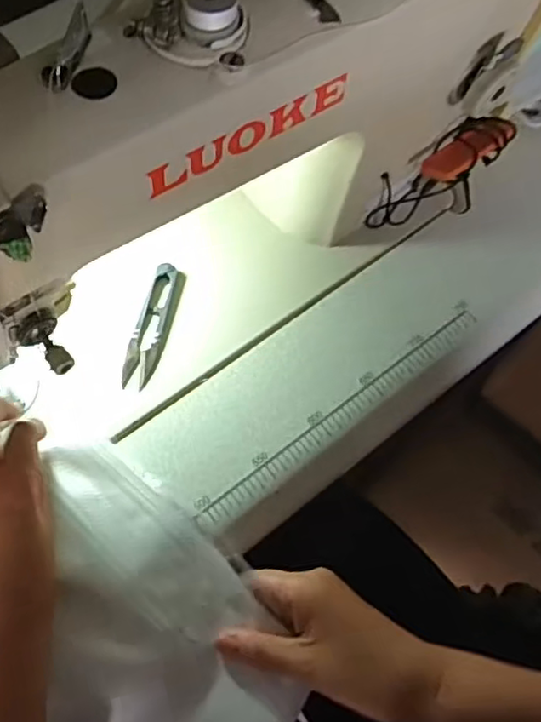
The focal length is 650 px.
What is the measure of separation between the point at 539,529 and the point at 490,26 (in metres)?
0.61

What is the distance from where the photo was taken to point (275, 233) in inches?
21.20

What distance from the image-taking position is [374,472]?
97.2 cm

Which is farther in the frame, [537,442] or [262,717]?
[537,442]

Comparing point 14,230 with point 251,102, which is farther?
point 251,102

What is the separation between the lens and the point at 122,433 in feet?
1.45

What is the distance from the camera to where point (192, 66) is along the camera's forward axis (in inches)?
11.70

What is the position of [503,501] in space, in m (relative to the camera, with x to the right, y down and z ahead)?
(0.270, 0.166, 0.860)

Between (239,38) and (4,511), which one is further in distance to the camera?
(4,511)

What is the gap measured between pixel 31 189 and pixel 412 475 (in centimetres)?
76.4

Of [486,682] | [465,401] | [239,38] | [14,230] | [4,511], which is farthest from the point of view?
[465,401]

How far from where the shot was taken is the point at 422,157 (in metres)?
0.52

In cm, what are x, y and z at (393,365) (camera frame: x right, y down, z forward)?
(8.5, 0.2, 50.5)

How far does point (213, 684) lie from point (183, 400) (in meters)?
0.18

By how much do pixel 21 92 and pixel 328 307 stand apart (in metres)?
0.30

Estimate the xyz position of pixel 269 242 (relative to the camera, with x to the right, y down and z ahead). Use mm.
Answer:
(-5, -99, 538)

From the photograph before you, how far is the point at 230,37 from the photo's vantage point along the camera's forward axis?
30.6 cm

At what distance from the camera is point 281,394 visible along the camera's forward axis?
48.1 centimetres

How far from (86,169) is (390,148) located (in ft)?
0.89

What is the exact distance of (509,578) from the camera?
37.83 inches

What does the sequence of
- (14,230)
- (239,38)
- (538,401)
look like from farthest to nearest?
1. (538,401)
2. (239,38)
3. (14,230)

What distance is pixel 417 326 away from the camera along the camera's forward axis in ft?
1.72

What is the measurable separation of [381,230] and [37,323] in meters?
0.32
